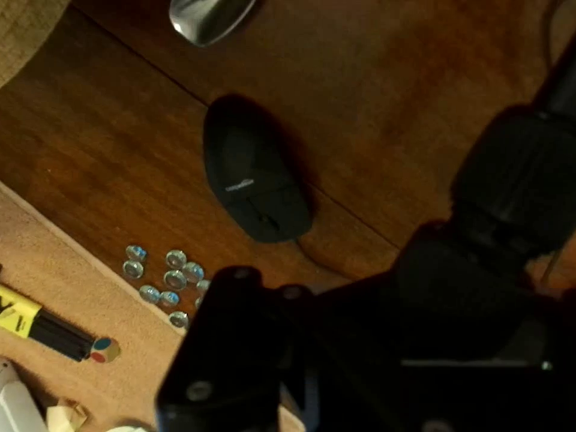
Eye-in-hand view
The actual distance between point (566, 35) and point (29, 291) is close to 506 millimetres.
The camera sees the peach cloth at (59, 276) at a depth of 442 millimetres.
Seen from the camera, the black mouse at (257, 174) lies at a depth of 280 millimetres.
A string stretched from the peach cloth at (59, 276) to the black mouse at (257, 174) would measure 270 millimetres.
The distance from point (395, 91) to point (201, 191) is 165 millimetres.
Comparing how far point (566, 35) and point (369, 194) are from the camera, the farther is point (369, 194).
